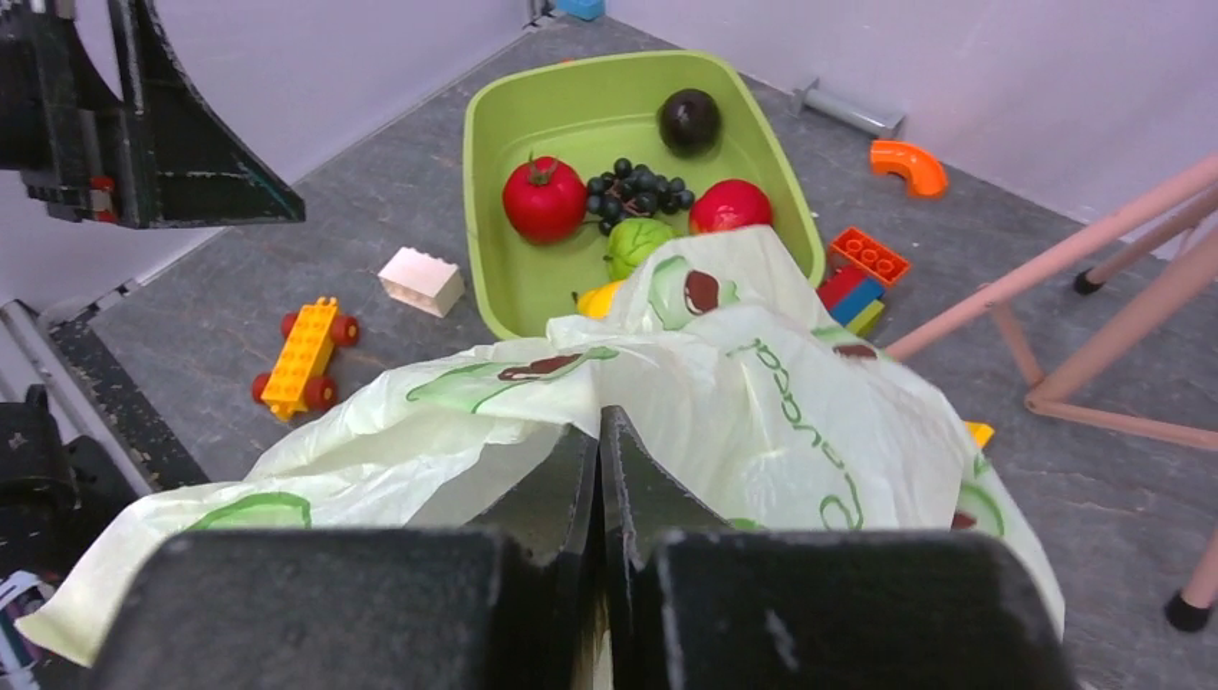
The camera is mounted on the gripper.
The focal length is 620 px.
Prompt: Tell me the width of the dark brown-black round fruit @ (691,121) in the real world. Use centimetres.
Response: 6.3 cm

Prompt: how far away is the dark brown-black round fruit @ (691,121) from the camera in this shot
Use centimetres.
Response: 62.1 cm

